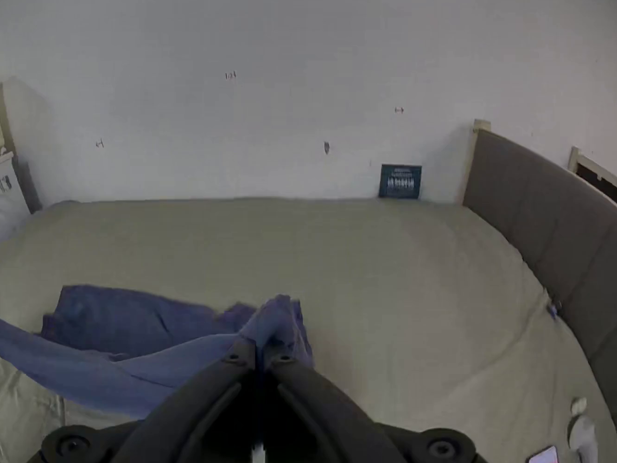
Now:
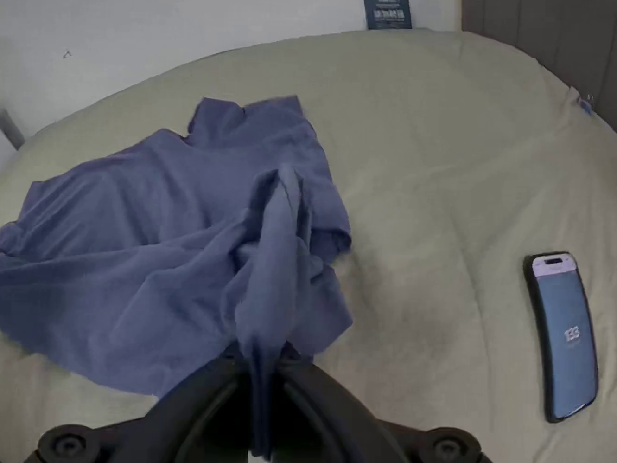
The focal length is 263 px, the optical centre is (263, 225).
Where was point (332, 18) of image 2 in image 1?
[348, 182]
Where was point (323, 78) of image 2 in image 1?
[330, 287]
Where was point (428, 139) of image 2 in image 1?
[396, 379]
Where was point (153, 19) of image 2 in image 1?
[188, 145]
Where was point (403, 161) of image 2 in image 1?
[371, 401]
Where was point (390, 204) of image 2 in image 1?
hidden
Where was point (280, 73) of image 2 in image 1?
[295, 266]
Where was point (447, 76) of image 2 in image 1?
[434, 294]
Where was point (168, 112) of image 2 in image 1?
[192, 280]
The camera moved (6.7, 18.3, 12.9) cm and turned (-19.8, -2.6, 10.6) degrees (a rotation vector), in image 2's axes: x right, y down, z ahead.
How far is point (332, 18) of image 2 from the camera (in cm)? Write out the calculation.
Same point in image 1: (348, 182)
Lens distortion: too large to triangulate
Depth by eye ≈ 73.9 cm
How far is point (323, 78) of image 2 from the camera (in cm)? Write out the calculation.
Same point in image 1: (330, 287)
Lens distortion: too large to triangulate
Depth by eye ≈ 43.6 cm
